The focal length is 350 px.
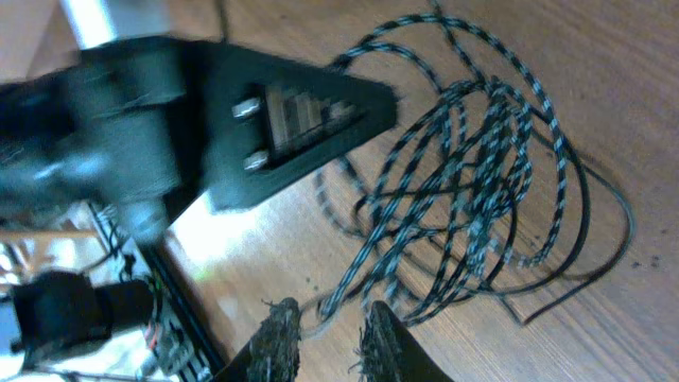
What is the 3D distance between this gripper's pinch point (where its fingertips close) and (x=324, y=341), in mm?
296

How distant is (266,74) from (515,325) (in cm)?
28.0

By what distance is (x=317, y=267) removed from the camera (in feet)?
1.210

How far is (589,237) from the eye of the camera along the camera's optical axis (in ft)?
0.862

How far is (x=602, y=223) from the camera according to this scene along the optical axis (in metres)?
0.259

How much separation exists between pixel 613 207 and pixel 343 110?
238 mm

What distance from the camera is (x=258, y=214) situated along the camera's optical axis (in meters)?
0.406

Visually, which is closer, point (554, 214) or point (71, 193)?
point (71, 193)

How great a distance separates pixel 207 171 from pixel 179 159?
13mm

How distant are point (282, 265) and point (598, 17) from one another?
0.365 m

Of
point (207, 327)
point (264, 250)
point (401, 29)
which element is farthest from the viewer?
point (207, 327)

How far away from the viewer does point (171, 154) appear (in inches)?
4.72

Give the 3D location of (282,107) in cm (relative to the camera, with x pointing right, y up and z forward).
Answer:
(-2.1, 3.3, 13.7)

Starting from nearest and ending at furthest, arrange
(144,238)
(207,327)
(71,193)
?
1. (144,238)
2. (71,193)
3. (207,327)

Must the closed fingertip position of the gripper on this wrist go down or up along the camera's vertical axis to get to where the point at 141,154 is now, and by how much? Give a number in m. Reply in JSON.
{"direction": "up", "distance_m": 0.047}

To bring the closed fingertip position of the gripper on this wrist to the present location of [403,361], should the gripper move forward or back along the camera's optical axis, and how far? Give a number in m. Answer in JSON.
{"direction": "back", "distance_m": 0.033}

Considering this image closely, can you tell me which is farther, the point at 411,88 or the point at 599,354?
the point at 411,88

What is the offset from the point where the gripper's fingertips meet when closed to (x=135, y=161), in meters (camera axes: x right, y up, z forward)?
(-0.066, 0.044, 0.017)

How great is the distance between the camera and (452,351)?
30.5cm

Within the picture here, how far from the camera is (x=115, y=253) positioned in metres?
0.479

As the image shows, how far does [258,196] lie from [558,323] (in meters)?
0.264

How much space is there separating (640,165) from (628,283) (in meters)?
0.088

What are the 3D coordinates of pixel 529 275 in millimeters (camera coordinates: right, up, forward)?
(158, -70, 280)

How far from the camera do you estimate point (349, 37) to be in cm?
35.9

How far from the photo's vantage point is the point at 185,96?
123 mm

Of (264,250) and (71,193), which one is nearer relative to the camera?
(71,193)

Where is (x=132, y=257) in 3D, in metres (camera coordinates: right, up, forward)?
(-0.276, -0.091, 0.462)
